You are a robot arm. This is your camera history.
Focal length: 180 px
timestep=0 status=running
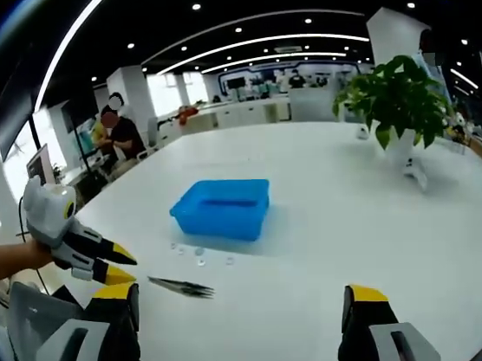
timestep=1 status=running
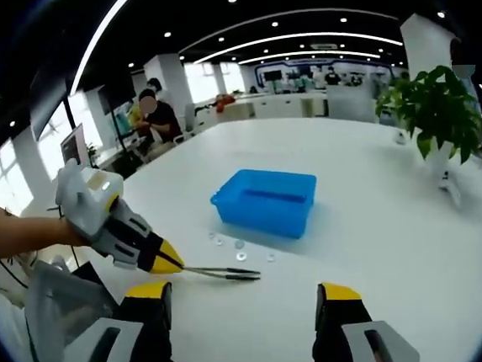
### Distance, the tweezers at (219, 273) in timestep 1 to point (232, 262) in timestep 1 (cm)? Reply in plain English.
Measured in 3D, the distance from the tweezers at (219, 273) in timestep 1 to point (232, 262) in timestep 1 is 3 cm.

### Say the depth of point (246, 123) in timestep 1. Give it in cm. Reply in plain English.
The scene depth at point (246, 123) in timestep 1 is 107 cm.

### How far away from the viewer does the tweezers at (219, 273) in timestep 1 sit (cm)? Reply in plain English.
The tweezers at (219, 273) in timestep 1 sits 23 cm from the camera.

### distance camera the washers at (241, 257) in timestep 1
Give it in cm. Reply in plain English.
The washers at (241, 257) in timestep 1 has a depth from the camera of 25 cm.

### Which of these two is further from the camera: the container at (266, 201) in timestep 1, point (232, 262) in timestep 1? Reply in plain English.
Of the pair the container at (266, 201) in timestep 1 and point (232, 262) in timestep 1, the one farther out is the container at (266, 201) in timestep 1.

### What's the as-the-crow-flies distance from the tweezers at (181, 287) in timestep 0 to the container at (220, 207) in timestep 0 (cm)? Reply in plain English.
The distance separating the tweezers at (181, 287) in timestep 0 and the container at (220, 207) in timestep 0 is roughly 19 cm.

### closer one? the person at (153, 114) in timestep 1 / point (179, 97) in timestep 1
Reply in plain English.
From the camera's viewpoint, the closer of the person at (153, 114) in timestep 1 and point (179, 97) in timestep 1 is the person at (153, 114) in timestep 1.

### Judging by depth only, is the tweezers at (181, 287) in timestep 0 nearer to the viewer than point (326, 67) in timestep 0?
Yes

